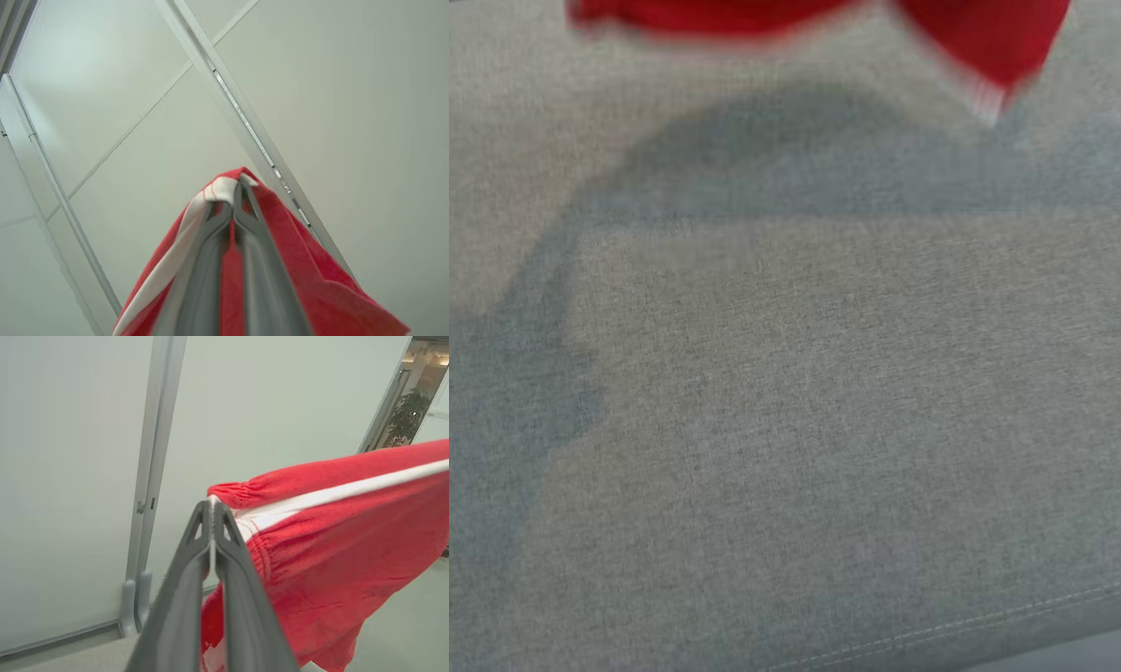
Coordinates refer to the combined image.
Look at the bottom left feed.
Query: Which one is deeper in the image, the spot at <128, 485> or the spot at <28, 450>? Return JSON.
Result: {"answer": "spot at <128, 485>"}
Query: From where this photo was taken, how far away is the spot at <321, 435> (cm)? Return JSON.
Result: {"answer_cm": 90.2}
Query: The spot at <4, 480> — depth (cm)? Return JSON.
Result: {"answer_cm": 38.8}
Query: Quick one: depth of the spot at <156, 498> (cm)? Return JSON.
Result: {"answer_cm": 60.9}
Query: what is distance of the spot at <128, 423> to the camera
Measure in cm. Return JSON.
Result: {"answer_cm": 47.6}
